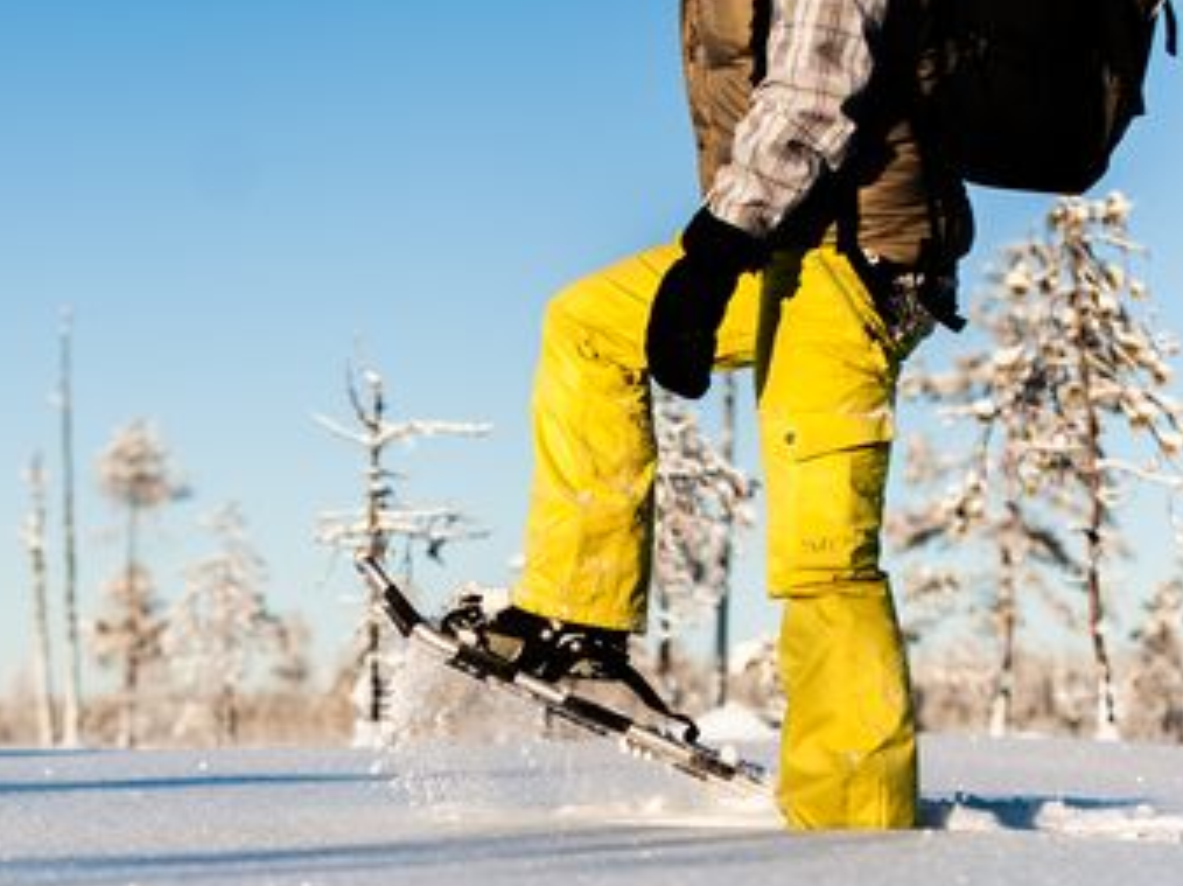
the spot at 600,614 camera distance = 12.8 feet
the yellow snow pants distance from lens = 12.4 feet
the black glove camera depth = 12.2 feet
